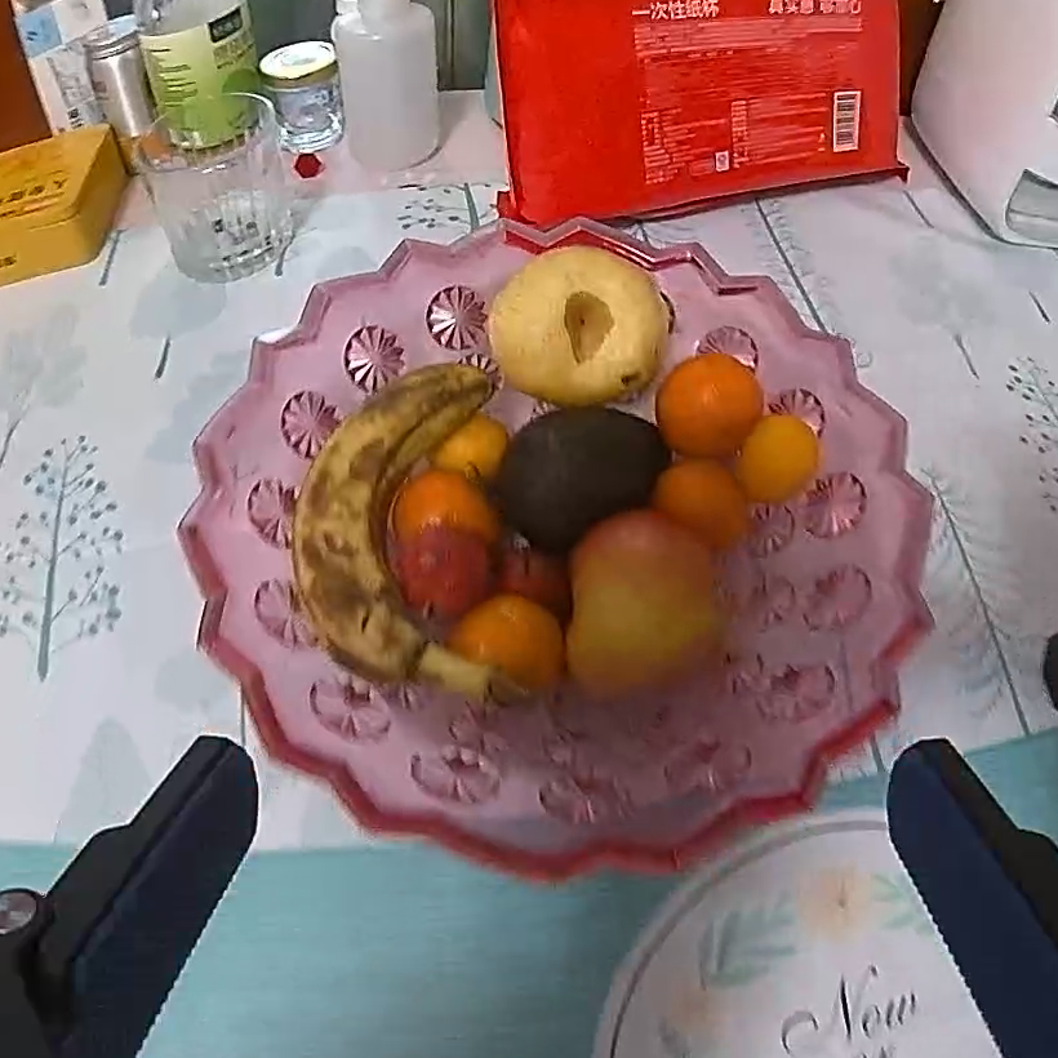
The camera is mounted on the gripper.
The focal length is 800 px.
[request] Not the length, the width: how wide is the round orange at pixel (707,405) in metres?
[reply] 0.040 metres.
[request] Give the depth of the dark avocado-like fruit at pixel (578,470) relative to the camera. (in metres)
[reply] 0.300 metres.
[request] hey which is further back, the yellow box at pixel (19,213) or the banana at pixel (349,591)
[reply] The yellow box.
